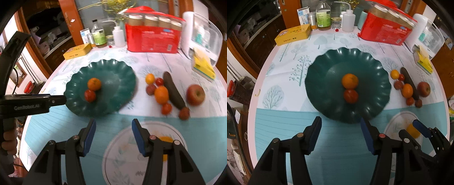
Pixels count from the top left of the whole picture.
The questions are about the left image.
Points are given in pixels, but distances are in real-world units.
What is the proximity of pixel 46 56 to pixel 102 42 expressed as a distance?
41.15 inches

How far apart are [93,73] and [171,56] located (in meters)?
0.399

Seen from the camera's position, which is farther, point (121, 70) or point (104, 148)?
point (121, 70)

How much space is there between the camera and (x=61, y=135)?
0.207 metres

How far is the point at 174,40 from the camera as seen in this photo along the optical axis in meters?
0.273

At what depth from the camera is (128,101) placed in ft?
0.775

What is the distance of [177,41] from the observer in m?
0.274

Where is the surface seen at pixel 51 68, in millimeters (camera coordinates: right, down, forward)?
(-947, -437, 1016)

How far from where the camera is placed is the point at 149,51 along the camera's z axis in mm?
362

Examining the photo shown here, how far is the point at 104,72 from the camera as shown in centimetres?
31.7

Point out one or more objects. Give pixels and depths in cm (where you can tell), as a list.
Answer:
- dark green scalloped plate (122,85): 26.4 cm
- red apple (195,95)
- white appliance (202,35)
- red tomato (90,95): 23.3 cm
- yellow fruit (165,140)
- white patterned plate (122,156): 15.8 cm

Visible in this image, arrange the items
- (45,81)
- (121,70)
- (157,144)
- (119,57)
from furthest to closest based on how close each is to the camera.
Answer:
(45,81), (119,57), (121,70), (157,144)

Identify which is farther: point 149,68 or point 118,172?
point 149,68

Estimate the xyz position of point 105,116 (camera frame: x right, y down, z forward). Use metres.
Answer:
(-0.022, 0.048, 0.222)

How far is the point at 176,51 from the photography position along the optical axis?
33.5 cm

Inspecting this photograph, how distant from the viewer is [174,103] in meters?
0.188

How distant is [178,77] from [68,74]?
485mm

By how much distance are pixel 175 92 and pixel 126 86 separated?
0.147 metres
